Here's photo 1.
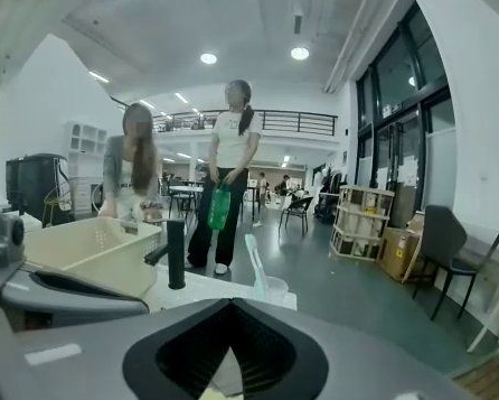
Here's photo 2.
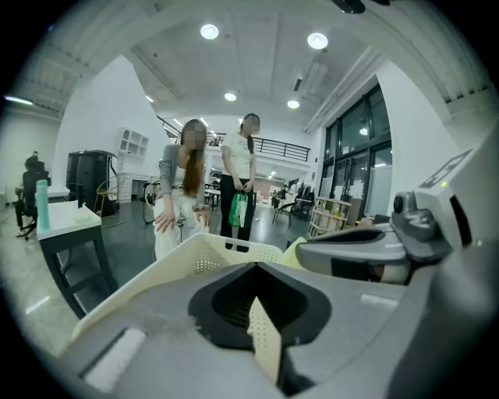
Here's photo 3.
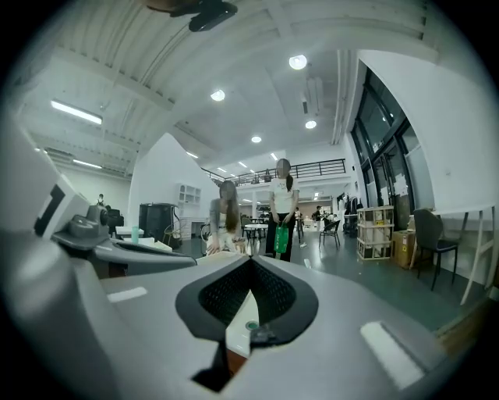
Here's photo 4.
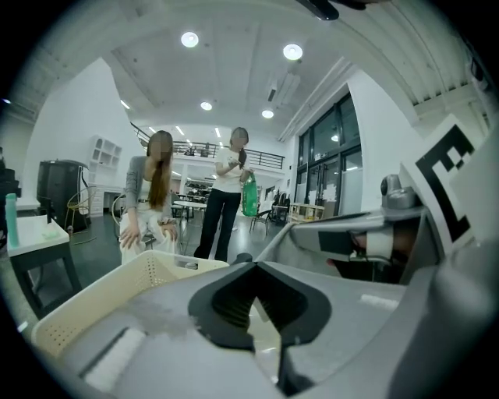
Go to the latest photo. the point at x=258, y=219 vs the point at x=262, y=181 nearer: the point at x=258, y=219
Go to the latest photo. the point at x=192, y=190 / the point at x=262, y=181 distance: 12 ft
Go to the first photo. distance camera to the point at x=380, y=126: 10 ft
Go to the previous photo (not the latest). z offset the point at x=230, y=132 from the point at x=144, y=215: 11 ft
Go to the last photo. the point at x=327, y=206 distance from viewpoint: 10 ft
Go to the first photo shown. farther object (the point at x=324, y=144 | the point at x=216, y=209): the point at x=324, y=144
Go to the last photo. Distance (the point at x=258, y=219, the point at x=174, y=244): 8 ft
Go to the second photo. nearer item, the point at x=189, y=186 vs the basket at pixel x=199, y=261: the basket at pixel x=199, y=261
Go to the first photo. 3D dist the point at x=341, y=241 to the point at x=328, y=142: 14 ft
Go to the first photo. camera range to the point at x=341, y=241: 6 ft
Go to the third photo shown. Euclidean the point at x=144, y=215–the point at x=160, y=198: 3 ft
